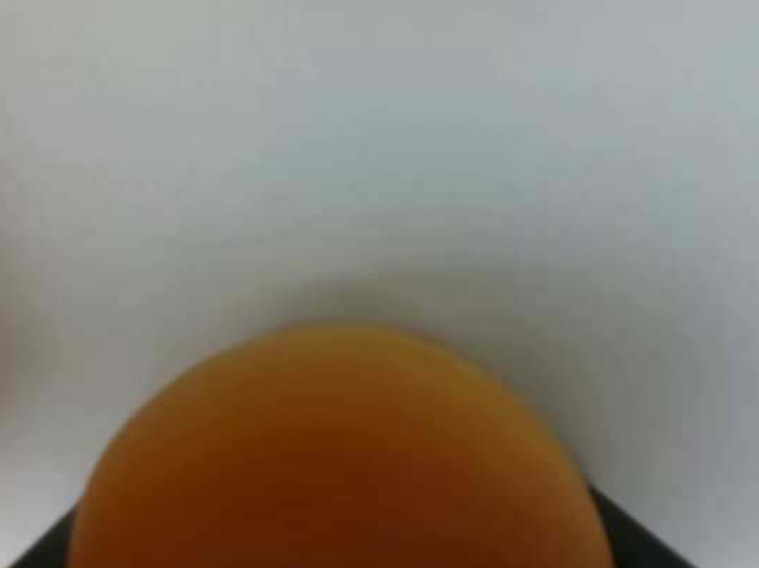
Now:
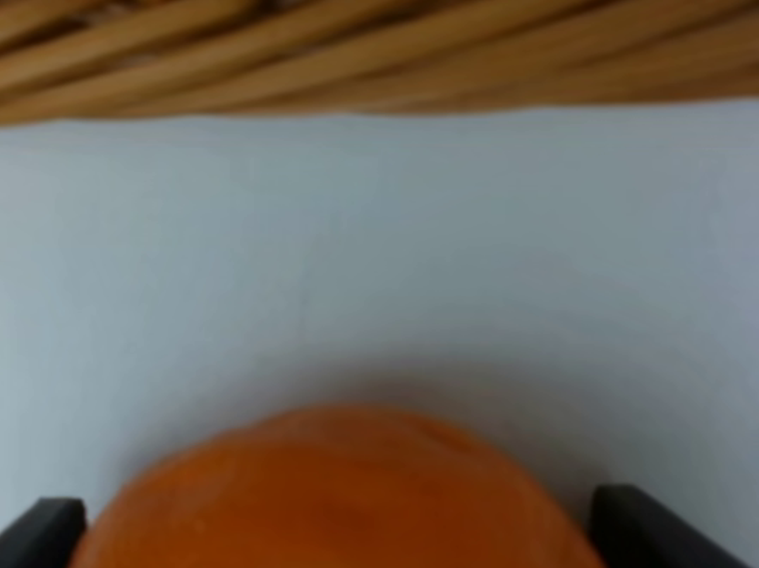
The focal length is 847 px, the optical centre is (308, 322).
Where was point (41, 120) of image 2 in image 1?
out of view
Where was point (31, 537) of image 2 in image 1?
on the gripper
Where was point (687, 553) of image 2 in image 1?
on the gripper
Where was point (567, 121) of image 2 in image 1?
out of view
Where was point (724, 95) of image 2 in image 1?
out of view
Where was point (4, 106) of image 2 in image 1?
out of view
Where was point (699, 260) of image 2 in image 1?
out of view
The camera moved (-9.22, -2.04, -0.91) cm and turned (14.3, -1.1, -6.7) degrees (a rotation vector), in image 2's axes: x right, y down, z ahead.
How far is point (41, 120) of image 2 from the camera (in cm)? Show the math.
Match in image 1: out of view, so can't triangulate
Estimated depth ≈ 12.7 cm
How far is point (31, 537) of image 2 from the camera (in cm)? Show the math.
Match in image 1: it moves with the camera, so can't triangulate
Estimated depth ≈ 11.0 cm
